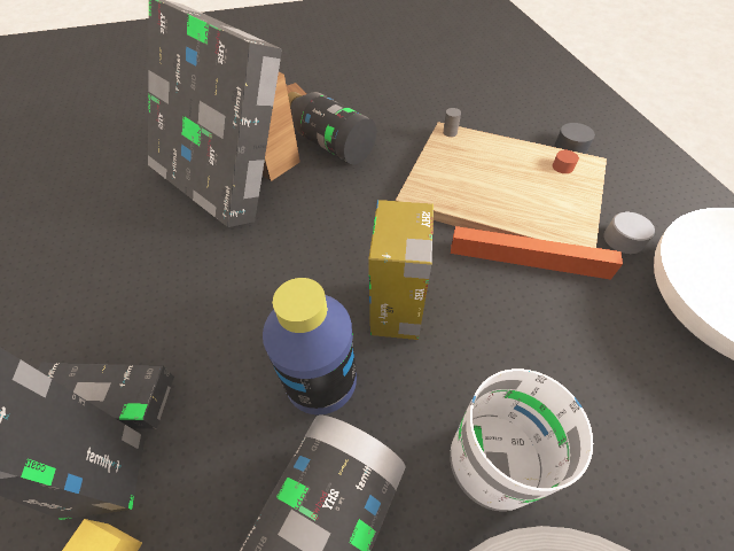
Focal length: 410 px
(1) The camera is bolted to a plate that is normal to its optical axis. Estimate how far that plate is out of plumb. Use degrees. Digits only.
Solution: 53
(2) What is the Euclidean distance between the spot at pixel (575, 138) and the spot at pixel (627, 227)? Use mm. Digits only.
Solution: 141
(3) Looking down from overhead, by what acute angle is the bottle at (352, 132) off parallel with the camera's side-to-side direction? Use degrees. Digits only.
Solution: 43
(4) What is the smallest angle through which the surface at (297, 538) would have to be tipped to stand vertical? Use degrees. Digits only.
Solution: 87
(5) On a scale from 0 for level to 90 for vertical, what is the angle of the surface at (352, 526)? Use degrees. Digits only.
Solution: 39
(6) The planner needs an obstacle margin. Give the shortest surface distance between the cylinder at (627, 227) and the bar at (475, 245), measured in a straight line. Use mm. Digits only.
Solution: 24
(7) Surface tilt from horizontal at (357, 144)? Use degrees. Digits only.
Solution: 90
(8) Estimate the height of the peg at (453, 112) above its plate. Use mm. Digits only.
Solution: 28
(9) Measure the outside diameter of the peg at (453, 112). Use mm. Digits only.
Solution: 18
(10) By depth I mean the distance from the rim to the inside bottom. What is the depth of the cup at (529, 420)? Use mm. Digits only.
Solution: 79
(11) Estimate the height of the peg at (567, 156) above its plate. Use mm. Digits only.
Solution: 14
